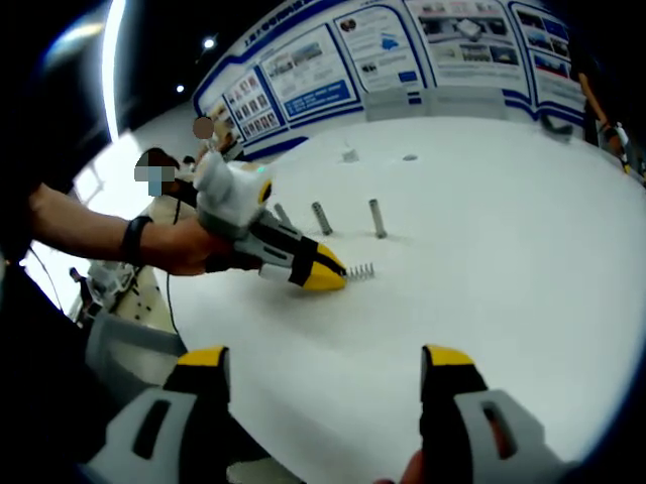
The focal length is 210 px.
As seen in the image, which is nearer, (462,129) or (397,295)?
(397,295)

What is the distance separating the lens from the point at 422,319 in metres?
0.186

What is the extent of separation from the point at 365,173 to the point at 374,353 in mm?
405

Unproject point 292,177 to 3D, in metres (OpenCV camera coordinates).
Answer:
(-0.107, -0.226, 0.633)

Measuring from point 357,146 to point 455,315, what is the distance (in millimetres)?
645

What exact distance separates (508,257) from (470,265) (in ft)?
0.183

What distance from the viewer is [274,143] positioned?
9.836ft

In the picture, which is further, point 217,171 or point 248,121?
point 248,121

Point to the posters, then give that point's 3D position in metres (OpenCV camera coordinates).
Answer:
[318,76], at (-0.090, -1.977, 1.810)

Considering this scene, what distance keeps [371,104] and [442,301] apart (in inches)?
80.24

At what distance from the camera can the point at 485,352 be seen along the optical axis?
133 mm

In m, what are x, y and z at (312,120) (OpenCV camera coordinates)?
(-0.180, -1.666, 2.360)

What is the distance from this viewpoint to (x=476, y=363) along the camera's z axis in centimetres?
13.0

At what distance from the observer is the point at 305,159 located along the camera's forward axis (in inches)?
29.75

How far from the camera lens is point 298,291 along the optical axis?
0.897ft

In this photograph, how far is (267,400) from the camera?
17.1 centimetres

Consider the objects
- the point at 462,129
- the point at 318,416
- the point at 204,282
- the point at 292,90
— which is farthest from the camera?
the point at 292,90

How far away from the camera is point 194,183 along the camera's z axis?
165mm
